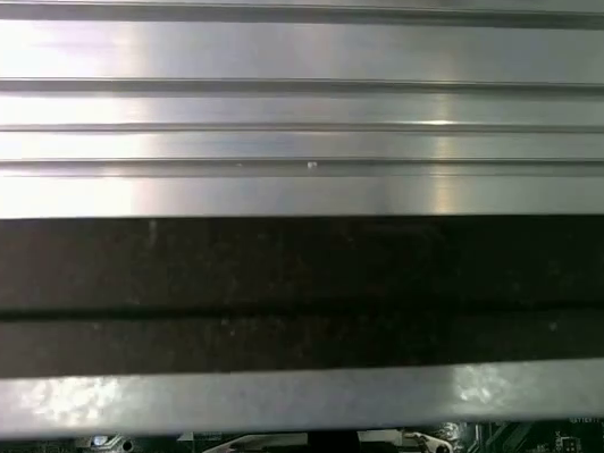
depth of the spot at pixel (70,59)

Seen from the camera, the spot at pixel (70,59) lies at a depth of 22.2 centimeters.

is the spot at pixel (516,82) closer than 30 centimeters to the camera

yes

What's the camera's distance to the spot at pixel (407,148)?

Judging by eye, the spot at pixel (407,148) is 22.7 centimeters from the camera.

